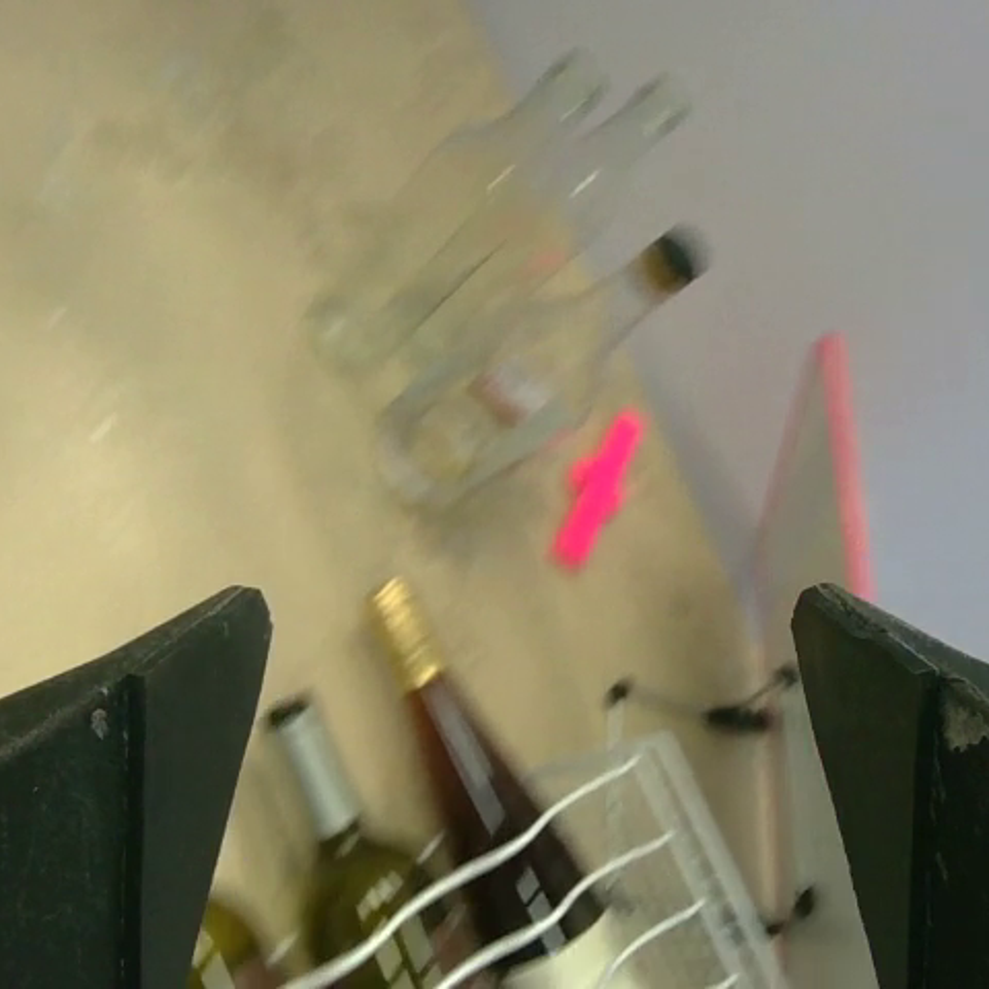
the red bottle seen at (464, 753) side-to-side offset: 40 mm to the left.
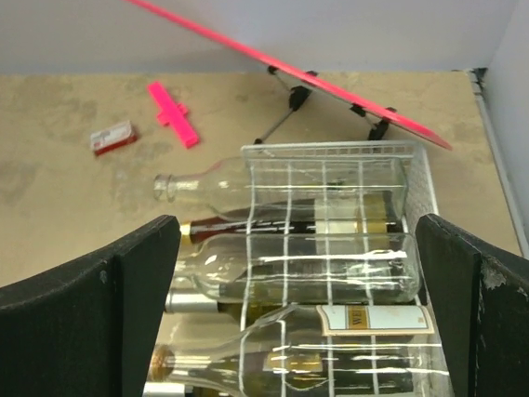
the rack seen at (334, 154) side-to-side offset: 39 mm to the right.
